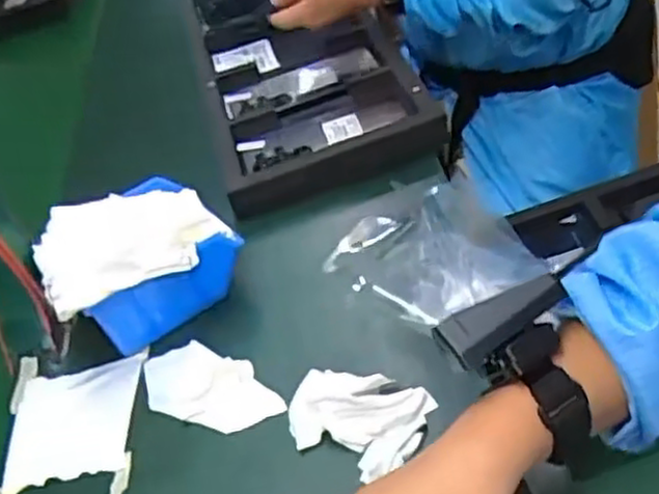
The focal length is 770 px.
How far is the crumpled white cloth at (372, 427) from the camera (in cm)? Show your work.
Endpoints: (298, 388), (419, 448)
Real size ≈ 9.3 cm
Size in the image = √((419 - 298)² + (448 - 388)²) = 135 px
Distance = focal length × real size / size in the image = 770 × 9.3 / 135 = 53.0 cm
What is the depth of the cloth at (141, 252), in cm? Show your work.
Endpoints: (43, 293), (222, 220)
Real size ≈ 15.6 cm
Size in the image = √((222 - 43)² + (293 - 220)²) = 193 px
Distance = focal length × real size / size in the image = 770 × 15.6 / 193 = 62.2 cm
